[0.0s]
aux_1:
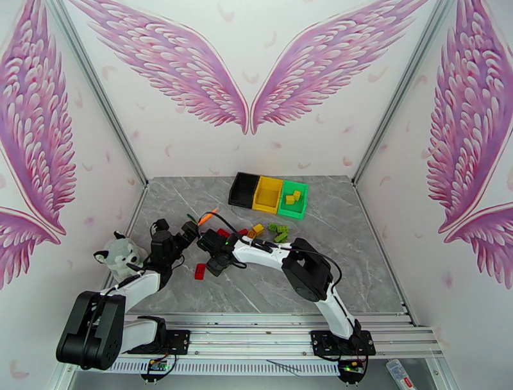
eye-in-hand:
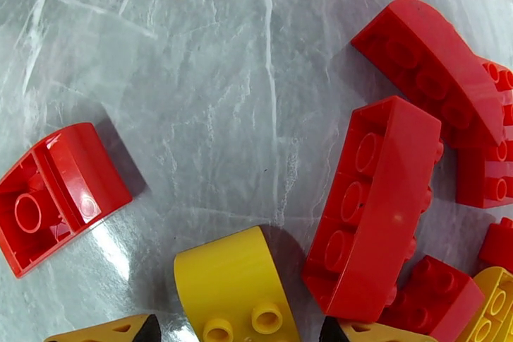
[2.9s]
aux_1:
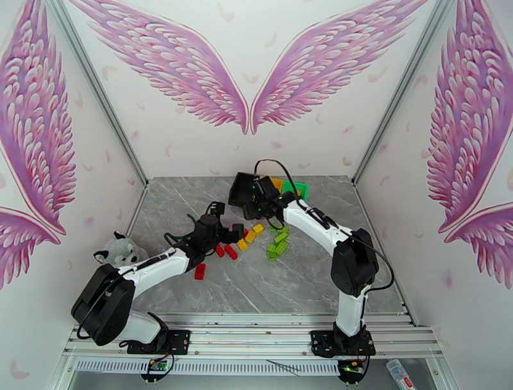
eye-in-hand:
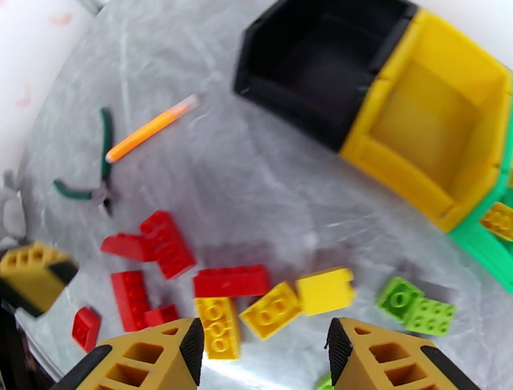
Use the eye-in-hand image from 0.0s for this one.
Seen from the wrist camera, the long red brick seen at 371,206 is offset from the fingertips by 3.3 centimeters to the right.
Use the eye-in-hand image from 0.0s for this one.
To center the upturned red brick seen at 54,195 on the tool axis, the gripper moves 5.8 centimeters to the left and 4.6 centimeters up.
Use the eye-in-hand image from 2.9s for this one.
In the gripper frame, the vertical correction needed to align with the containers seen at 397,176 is 0.8 centimeters up.
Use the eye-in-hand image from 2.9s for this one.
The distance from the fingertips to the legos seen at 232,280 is 13.1 centimeters.
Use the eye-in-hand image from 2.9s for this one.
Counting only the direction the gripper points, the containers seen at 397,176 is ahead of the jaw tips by 12.7 centimeters.
